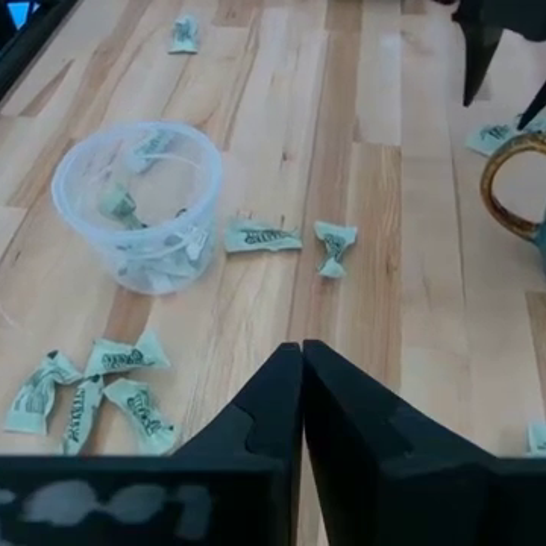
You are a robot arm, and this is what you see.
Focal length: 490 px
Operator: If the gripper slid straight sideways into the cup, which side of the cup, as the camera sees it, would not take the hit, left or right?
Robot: left
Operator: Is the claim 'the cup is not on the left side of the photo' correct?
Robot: no
